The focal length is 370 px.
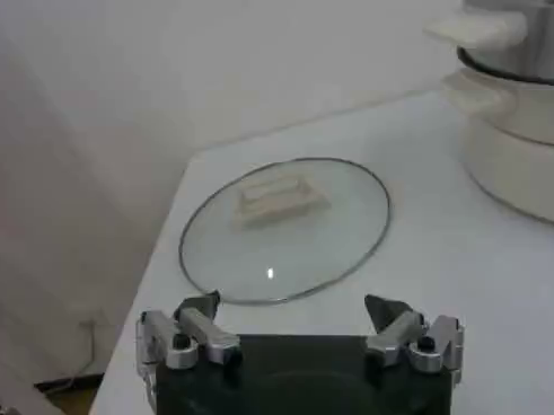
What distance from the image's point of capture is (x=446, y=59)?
639 mm

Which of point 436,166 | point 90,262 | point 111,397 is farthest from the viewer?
point 90,262

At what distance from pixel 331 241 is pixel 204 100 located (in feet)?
1.355

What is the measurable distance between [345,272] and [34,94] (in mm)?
690

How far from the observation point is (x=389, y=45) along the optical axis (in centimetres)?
63.0

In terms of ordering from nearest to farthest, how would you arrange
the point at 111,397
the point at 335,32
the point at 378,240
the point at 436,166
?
the point at 111,397
the point at 378,240
the point at 436,166
the point at 335,32

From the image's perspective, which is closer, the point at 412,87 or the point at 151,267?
the point at 151,267

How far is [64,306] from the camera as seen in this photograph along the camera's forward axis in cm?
109.7

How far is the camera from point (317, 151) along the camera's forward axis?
619mm

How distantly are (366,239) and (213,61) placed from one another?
436 millimetres

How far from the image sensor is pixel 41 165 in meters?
0.807

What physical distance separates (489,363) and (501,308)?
0.054 metres

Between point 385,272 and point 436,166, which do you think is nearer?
point 385,272

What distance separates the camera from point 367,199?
1.574ft

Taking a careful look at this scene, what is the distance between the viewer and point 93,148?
0.777 meters

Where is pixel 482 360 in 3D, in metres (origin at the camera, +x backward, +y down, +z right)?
(-0.288, 0.119, 0.160)

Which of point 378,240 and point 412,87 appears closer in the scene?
point 378,240

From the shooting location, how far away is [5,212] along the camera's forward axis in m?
0.894

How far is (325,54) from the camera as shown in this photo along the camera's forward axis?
0.644 m

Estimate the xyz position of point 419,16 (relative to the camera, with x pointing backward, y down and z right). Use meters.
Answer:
(-0.602, -0.311, 0.231)

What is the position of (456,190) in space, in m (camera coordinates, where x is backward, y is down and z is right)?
(-0.446, -0.021, 0.215)

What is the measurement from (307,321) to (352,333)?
4.6 cm

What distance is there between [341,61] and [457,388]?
0.540 meters
